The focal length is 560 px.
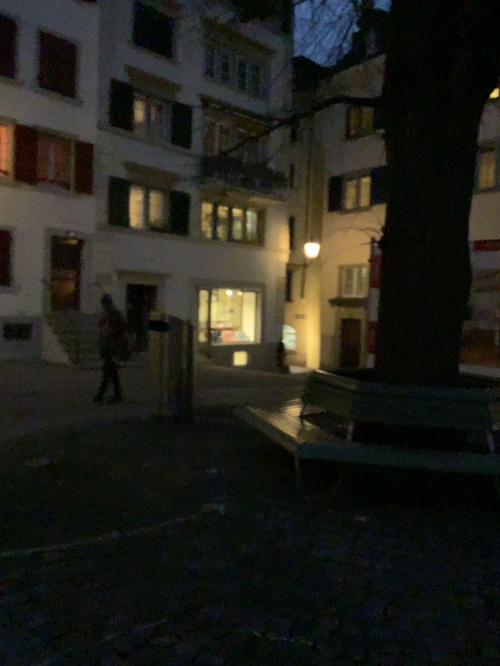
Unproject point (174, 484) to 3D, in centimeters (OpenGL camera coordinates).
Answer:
(-50, -106, -374)

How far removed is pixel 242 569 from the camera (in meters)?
2.56

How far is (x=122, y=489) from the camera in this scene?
11.9 ft

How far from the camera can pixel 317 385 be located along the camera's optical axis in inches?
172

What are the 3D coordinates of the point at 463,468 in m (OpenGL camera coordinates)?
(1.31, -0.87, -3.42)

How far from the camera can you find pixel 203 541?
2.87m

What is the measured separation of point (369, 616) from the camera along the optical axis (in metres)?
2.19

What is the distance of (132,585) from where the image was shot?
2350 millimetres

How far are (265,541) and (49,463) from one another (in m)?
1.97

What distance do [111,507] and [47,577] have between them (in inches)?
36.1

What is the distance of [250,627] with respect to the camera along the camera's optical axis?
209 cm

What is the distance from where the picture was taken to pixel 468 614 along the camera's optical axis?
7.40ft

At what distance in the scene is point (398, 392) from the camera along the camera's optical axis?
3.79m

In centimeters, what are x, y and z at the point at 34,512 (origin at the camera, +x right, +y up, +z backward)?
(-120, -105, -313)
